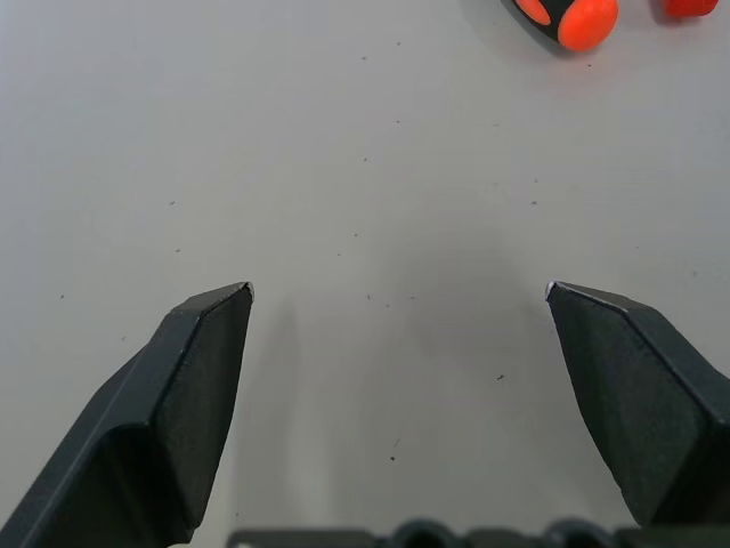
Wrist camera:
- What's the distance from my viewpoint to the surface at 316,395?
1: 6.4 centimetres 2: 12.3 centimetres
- 2
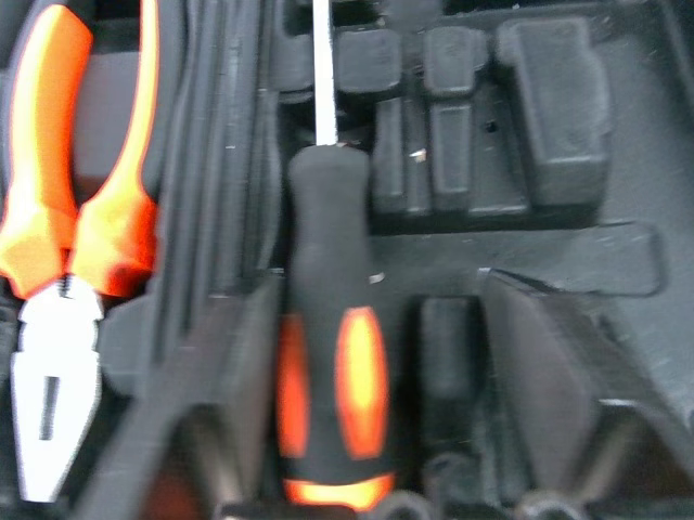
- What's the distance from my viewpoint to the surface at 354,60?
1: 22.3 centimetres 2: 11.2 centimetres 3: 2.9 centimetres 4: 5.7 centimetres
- 2
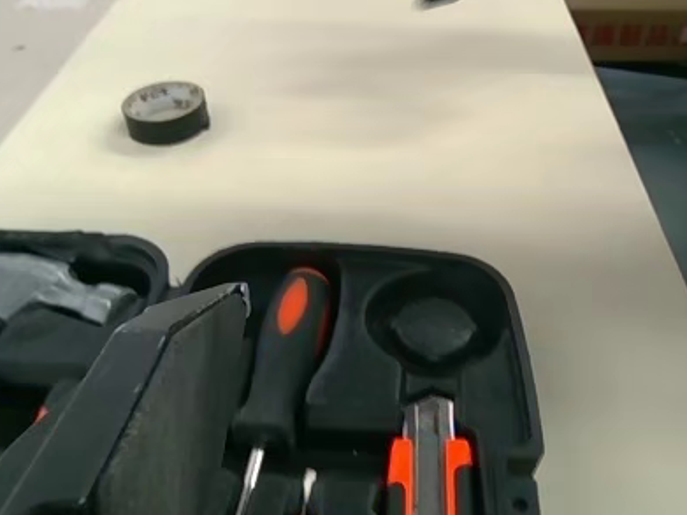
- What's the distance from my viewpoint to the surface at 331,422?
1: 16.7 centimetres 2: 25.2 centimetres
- 2
